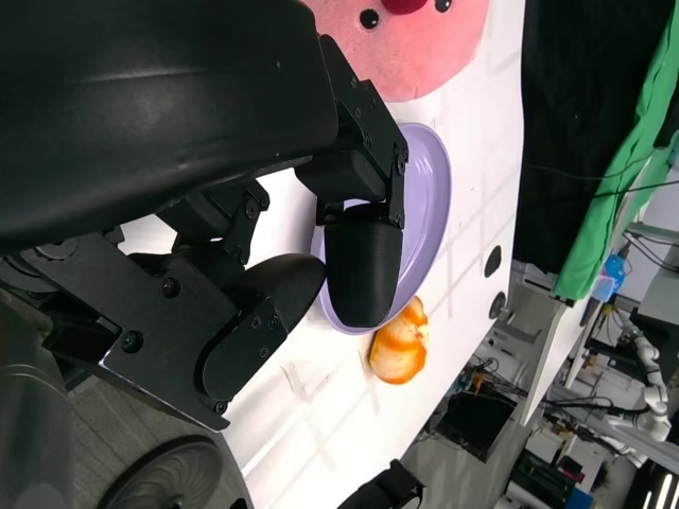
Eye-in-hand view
Estimate the camera's range to pixel x=659, y=50.
Answer: 27.3 inches.
Estimate the camera's range to pixel x=197, y=119.
Answer: 2.5 inches.
Estimate the camera's range to pixel x=498, y=230.
Answer: 26.8 inches.
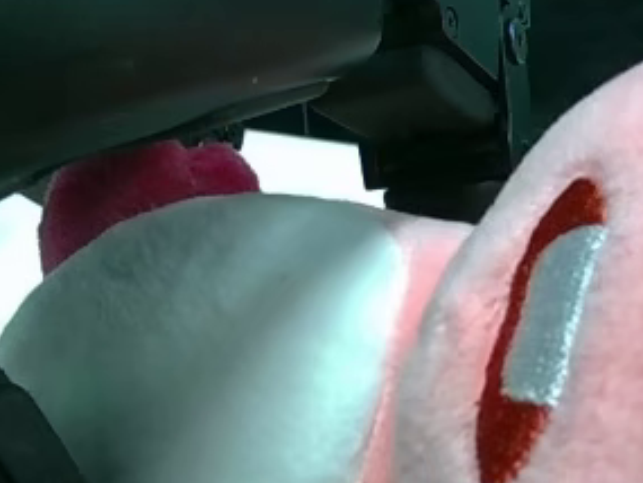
Estimate the camera's range to pixel x=307, y=152.
Answer: 17.2 inches.
Estimate the camera's range to pixel x=269, y=411.
Answer: 3.4 inches.
Estimate the camera's range to pixel x=454, y=145.
Answer: 5.4 inches.
